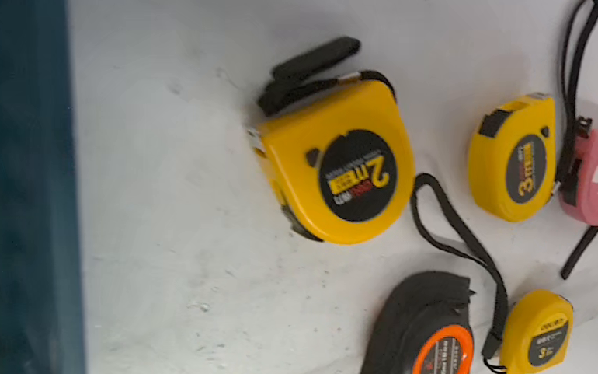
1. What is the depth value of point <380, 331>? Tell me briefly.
About 273 millimetres from the camera.
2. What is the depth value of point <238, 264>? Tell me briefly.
About 242 millimetres from the camera.
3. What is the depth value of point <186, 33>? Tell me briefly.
About 214 millimetres from the camera.
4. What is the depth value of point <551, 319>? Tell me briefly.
About 307 millimetres from the camera.
